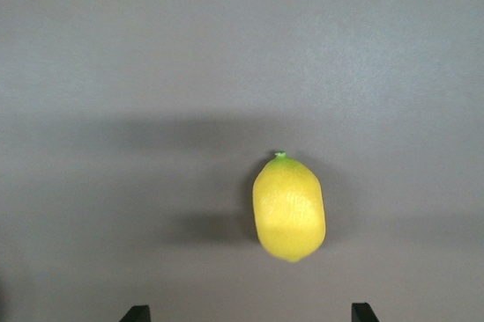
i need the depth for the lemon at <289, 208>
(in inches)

The depth is 10.3in.

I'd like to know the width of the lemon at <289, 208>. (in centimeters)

It's about 5.6cm across.

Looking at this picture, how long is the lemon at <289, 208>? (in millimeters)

I'd put the lemon at <289, 208> at 94mm.

